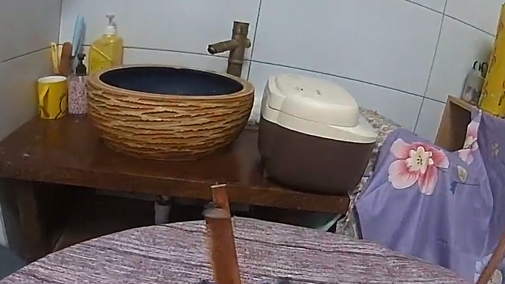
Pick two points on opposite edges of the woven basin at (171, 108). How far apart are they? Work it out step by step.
Physical size ≈ 34.9 cm
Edge pixels: (86, 109), (249, 117)
Size in pixels = √((249 - 86)² + (117 - 109)²) = 163 px
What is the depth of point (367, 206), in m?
0.744
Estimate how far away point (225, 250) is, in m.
0.178
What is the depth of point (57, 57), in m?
0.940
